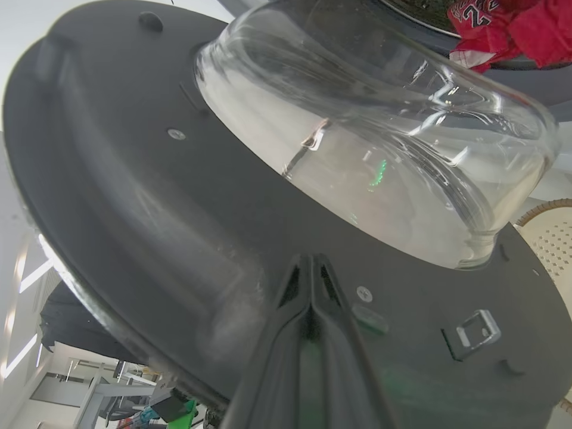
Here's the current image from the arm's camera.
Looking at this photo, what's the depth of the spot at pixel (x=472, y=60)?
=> 12.7 in
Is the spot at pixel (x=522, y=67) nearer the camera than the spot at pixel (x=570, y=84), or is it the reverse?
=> the spot at pixel (x=570, y=84)
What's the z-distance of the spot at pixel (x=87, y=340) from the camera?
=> 42.3 in
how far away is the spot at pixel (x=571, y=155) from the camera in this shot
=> 12.1 in
